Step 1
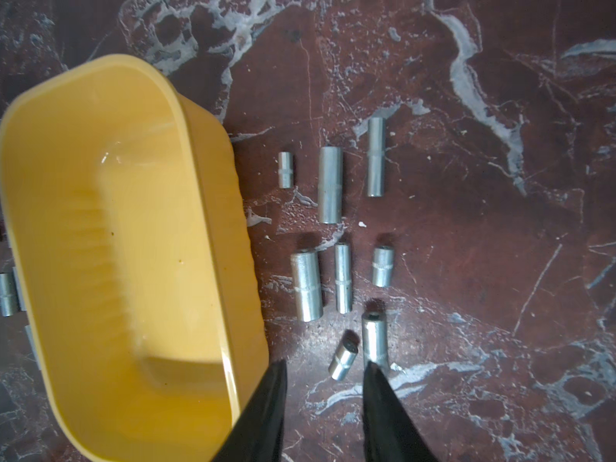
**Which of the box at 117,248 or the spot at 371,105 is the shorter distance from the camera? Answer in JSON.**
{"result": "spot at 371,105"}

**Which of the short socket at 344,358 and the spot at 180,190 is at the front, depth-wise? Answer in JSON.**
{"result": "short socket at 344,358"}

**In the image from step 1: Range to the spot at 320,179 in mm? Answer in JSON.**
{"result_mm": 177}

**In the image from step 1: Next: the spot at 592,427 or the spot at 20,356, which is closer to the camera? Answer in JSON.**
{"result": "spot at 592,427"}

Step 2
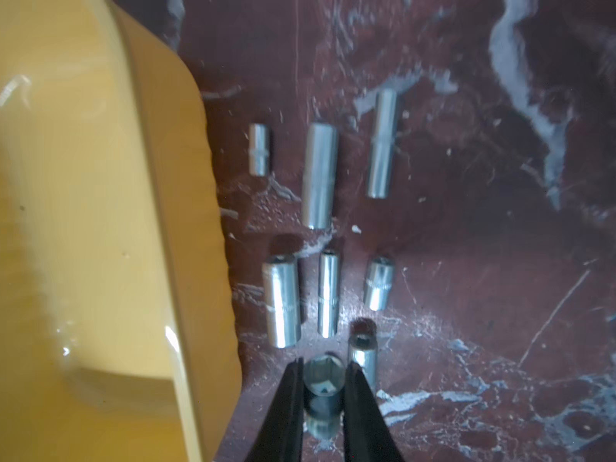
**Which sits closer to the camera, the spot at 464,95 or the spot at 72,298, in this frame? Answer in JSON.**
{"result": "spot at 464,95"}

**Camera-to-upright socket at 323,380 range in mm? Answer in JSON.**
{"result_mm": 87}

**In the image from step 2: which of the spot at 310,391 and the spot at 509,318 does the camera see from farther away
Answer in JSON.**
{"result": "spot at 509,318"}

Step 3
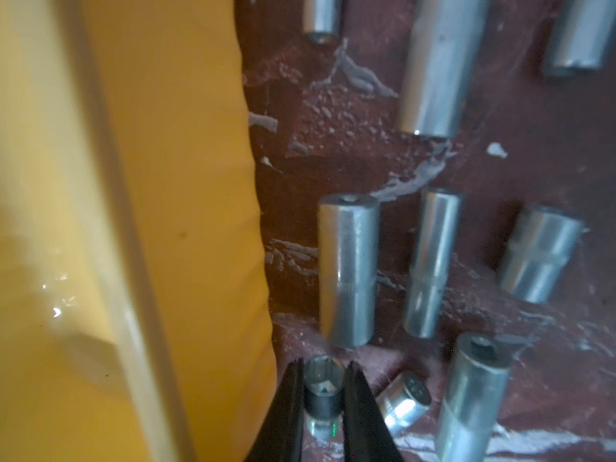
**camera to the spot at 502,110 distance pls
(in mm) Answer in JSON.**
{"result_mm": 71}

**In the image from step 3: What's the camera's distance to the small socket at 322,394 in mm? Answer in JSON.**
{"result_mm": 85}

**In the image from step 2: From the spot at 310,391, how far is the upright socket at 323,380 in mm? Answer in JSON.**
{"result_mm": 5}

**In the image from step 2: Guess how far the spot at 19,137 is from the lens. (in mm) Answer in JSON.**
{"result_mm": 173}

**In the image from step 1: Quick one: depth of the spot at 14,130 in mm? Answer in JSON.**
{"result_mm": 194}

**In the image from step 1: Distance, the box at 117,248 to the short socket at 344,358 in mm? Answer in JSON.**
{"result_mm": 224}

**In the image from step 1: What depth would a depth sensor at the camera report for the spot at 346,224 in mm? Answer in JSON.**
{"result_mm": 189}

